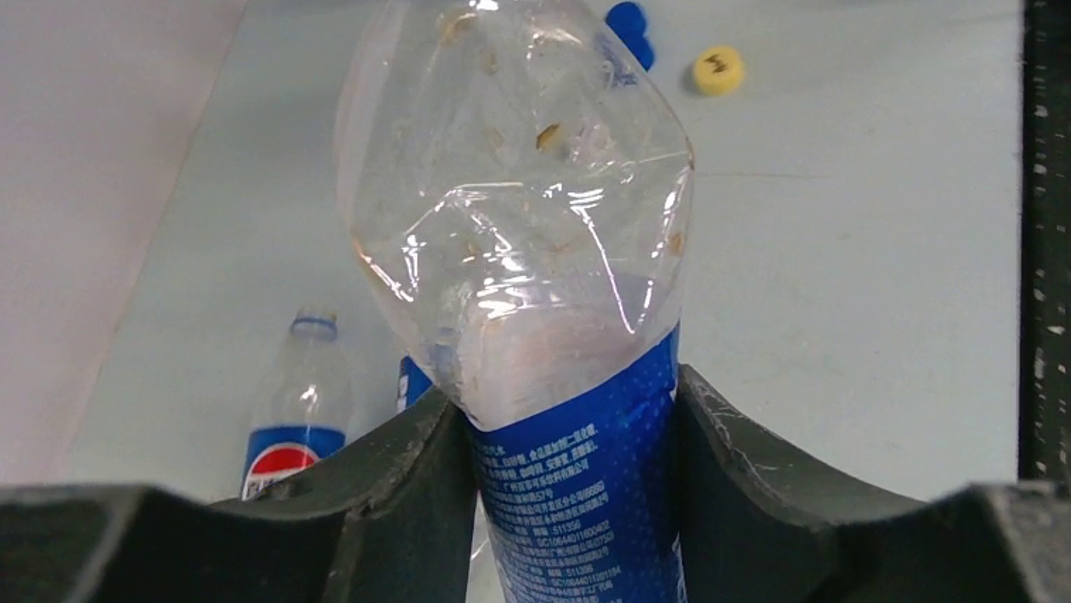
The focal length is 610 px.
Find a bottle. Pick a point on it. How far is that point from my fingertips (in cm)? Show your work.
Where the fingertips would meet: at (579, 373), depth ≈ 14.9 cm
Bottle: at (300, 416), depth ≈ 38.9 cm
Forward = object depth - fingertip depth = 38.9 - 14.9 = 24.0 cm
Right of the fingertips ≈ -18.3 cm
Down from the fingertips ≈ 5.6 cm
Total distance = √(forward² + right² + down²) = √(24.0² + (-18.3)² + 5.6²) = 30.7 cm
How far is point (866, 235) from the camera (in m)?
0.328
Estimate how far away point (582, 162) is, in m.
0.102
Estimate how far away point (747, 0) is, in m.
0.406
